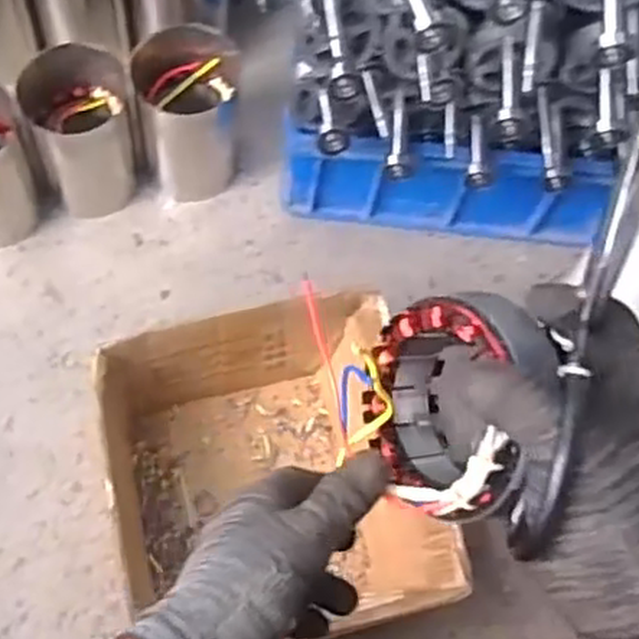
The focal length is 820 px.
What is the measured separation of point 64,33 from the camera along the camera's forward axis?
3.273 feet

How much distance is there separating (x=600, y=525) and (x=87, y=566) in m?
0.585

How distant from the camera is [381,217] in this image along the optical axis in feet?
3.293

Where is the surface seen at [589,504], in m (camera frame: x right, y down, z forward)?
(0.110, 0.078, 0.358)

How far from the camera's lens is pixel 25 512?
31.90 inches

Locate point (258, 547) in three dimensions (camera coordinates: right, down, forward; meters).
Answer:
(-0.029, 0.108, 0.384)

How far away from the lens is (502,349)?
40.2 cm

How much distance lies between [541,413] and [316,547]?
4.61 inches

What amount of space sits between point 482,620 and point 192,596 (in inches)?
20.89

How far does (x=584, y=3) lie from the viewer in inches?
29.45

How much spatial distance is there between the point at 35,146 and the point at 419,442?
0.610 m

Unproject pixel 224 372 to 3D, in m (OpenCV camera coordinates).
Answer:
(-0.099, 0.056, 0.838)

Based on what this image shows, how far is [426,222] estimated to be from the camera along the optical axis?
100.7 centimetres

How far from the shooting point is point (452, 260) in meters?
0.999

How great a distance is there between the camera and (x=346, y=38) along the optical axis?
0.785 meters

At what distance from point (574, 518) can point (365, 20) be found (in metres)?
0.541

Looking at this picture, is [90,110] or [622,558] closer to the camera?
[622,558]

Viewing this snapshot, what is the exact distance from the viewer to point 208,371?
2.690 ft

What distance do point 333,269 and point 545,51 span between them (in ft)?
1.026

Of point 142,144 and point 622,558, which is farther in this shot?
point 142,144
